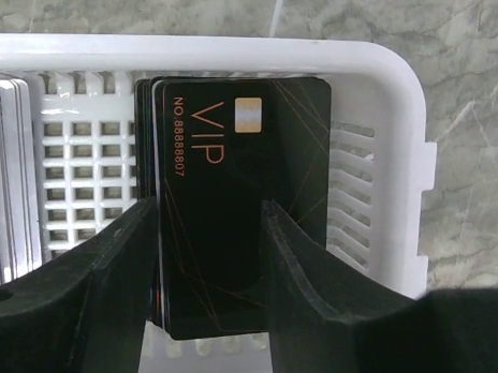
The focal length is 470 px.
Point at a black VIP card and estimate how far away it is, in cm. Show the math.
Pixel: (243, 128)
Edges: (240, 80), (242, 333)
Apparent size = √((242 − 240)² + (333 − 80)²) = 253 px
Actual size ≈ 8.1 cm
Depth = focal length × actual size / apparent size = 470 × 8.1 / 253 = 15.0 cm
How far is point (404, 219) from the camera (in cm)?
13.7
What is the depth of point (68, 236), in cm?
16.0
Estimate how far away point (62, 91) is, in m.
0.150
